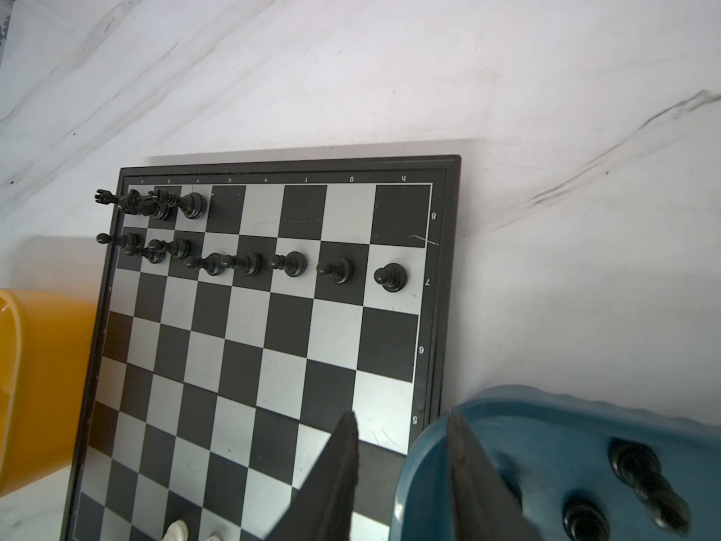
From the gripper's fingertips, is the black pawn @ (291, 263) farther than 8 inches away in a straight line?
No
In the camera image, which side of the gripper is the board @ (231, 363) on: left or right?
Left
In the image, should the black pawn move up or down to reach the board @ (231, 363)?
Down
